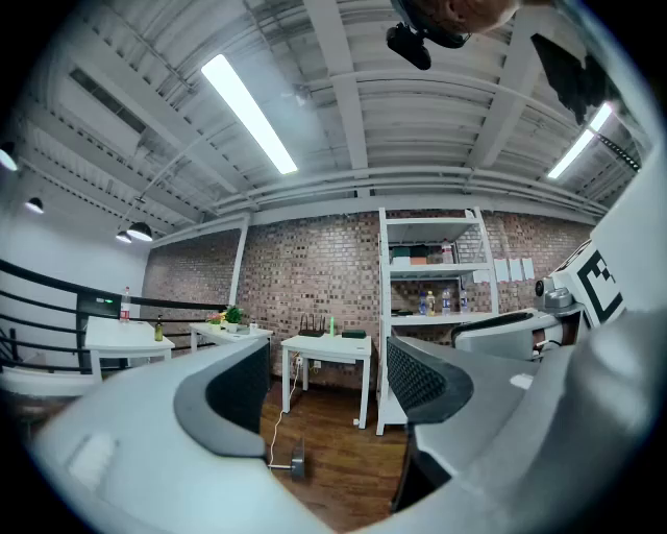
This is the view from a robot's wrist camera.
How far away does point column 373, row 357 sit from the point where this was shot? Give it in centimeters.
About 162.8 centimeters

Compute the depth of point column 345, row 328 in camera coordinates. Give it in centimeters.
About 179.8 centimeters

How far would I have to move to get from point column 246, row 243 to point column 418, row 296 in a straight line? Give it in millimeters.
About 2739 millimeters

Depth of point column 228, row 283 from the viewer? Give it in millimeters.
About 2434 millimeters

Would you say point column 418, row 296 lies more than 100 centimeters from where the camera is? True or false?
True

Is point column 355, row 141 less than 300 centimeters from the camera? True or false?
True

